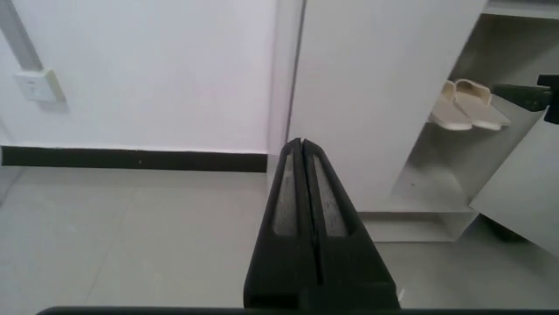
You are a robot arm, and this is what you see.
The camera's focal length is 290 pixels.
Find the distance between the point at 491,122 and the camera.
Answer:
24.5 in
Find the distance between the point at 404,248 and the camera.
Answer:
32.3 in
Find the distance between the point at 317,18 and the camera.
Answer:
16.3 in
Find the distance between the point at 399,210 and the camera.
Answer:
28.7 in
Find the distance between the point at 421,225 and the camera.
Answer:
33.9 in
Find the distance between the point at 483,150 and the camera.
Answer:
28.2 in
